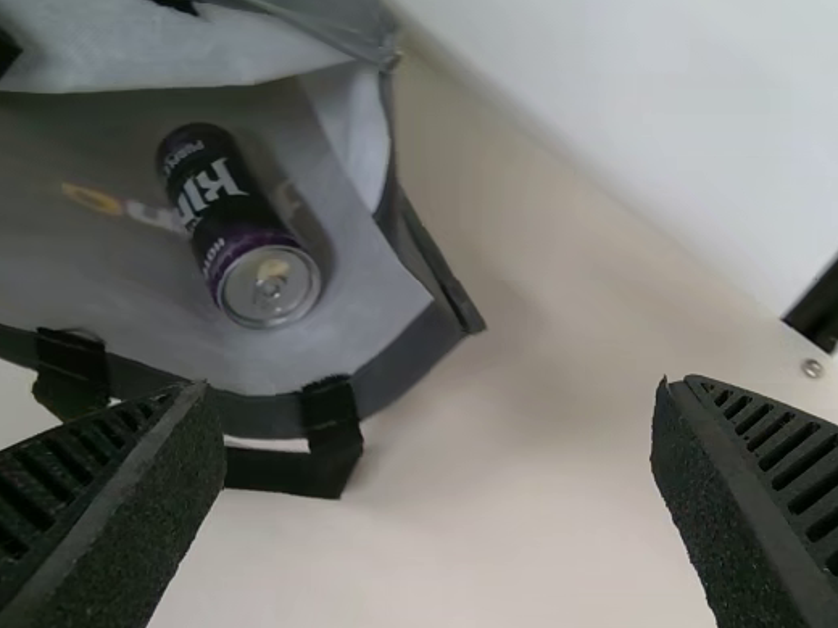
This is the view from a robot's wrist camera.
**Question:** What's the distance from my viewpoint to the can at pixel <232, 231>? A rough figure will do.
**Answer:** 13 in.

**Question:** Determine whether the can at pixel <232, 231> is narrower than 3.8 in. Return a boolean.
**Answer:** True

